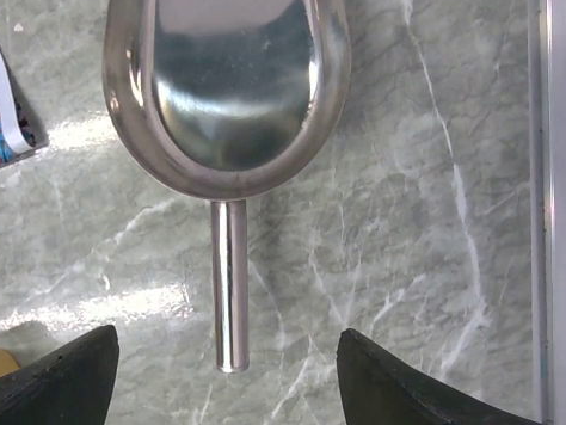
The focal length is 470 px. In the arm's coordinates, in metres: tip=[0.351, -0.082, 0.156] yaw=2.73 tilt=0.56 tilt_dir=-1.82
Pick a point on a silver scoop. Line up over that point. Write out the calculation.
Silver scoop: at (227, 86)
Going straight down, the gripper lands at: (258, 236)
Offset right in the image ≈ -0.018 m
Offset up in the image ≈ 0.085 m
Image right, in the arm's axes = (cos(yaw), sin(yaw)) = (cos(2.73), sin(2.73)) = (-0.916, 0.400)
Image up, in the arm's axes = (-sin(yaw), cos(yaw)) = (-0.400, -0.916)
Move = offset right · image right + offset up · image up = -0.018 · (-0.916, 0.400) + 0.085 · (-0.400, -0.916) = (-0.018, -0.085) m
Goal = tip + move = (0.351, -0.082) + (-0.018, -0.085) = (0.333, -0.167) m
Length of the move = √((-0.018)² + (-0.085)²) = 0.087 m
Lined up before the move (within 0.02 m)? 0.087 ≥ 0.02, so no
